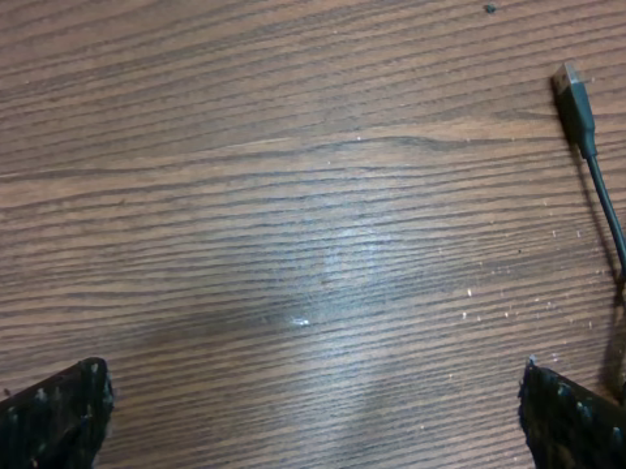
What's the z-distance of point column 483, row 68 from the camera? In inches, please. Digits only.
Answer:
8.6
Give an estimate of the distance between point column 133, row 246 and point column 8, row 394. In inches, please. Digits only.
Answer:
2.8
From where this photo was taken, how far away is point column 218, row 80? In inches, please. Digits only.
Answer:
7.9
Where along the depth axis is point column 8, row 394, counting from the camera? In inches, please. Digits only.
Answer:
6.5
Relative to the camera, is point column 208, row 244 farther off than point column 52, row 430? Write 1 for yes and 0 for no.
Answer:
1
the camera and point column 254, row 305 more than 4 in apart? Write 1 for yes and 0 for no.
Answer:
1
